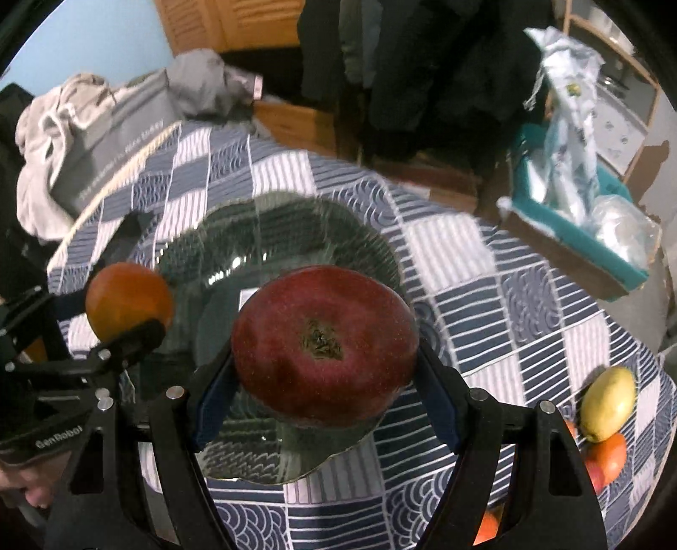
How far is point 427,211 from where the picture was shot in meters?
0.24

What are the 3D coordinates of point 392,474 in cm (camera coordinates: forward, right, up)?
(14.3, 4.0, -14.0)

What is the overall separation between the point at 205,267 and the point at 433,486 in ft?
0.94

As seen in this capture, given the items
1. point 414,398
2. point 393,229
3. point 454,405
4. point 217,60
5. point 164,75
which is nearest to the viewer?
point 454,405

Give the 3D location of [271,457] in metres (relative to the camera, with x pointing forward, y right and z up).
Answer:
(0.162, -0.050, -0.142)

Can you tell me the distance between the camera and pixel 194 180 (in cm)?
32.0

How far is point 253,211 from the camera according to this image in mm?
253

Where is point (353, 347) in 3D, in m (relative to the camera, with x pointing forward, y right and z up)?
(0.076, 0.005, -0.022)

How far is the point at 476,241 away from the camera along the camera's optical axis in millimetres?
224

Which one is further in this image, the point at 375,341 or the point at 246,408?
the point at 246,408

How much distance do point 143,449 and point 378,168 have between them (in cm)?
74.1

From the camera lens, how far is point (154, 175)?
33.1 cm

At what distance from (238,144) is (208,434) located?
36.4cm

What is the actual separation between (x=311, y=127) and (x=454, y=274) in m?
0.66

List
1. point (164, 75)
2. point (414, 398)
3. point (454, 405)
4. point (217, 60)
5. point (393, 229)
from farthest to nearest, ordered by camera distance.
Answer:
1. point (217, 60)
2. point (164, 75)
3. point (393, 229)
4. point (414, 398)
5. point (454, 405)

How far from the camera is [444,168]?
0.62 meters

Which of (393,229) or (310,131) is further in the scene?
(310,131)

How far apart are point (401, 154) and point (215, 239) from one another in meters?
0.60

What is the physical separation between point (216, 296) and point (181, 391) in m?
0.19

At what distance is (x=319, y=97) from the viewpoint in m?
0.47

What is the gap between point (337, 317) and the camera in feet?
0.26

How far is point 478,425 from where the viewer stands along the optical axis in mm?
56

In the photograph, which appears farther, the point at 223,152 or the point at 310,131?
the point at 310,131
